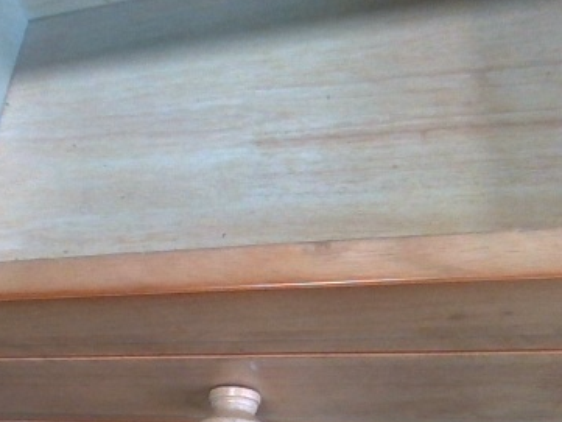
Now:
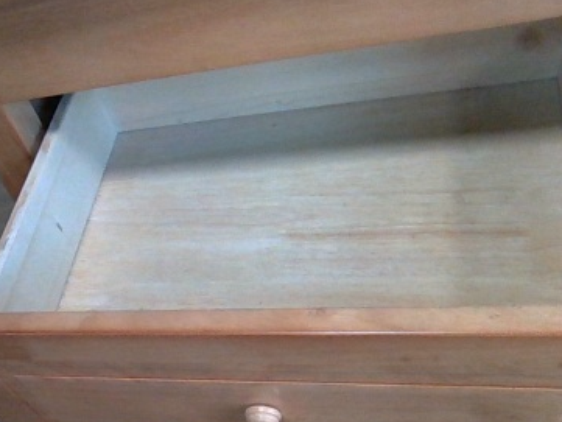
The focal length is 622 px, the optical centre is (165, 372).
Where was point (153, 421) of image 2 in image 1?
[85, 407]
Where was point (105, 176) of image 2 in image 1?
[14, 79]
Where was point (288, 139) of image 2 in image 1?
[249, 15]
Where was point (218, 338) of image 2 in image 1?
[161, 297]
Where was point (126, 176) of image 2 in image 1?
[42, 77]
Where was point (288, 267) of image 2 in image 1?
[258, 185]
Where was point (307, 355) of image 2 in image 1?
[302, 317]
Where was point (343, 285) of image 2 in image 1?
[333, 206]
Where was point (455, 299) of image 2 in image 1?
[486, 218]
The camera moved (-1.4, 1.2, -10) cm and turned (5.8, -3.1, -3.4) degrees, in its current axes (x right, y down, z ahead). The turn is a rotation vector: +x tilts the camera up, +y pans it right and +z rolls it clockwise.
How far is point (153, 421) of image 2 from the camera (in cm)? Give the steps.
In image 1: (85, 407)
Lens distortion: small
Without the rotation = (85, 407) rotated by (-5.8, 3.1, 3.4) degrees = (115, 466)
Disparity in y = 466 - 421 = 45 px
Pixels from centre = 466 - 372 = 94 px
Depth = (focal length * move down - pixels from centre * move ahead) / disparity = (622 * 1.2 - 94 * (-10)) / 45 = (746.4 - (-940)) / 45 = 1686.4 / 45 = 37.5 cm
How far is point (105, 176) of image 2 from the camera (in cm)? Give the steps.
In image 1: (14, 79)
Lens distortion: small
Without the rotation = (14, 79) rotated by (-5.8, 3.1, 3.4) degrees = (69, 148)
Disparity in x = 69 - 105 = -36 px
Pixels from centre = 69 - 165 = -96 px
Depth = (focal length * move right - pixels from centre * move ahead) / disparity = (622 * (-1.4) - (-96) * (-10)) / (-36) = (-870.8 - 960) / (-36) = -1830.8 / (-36) = 50.9 cm
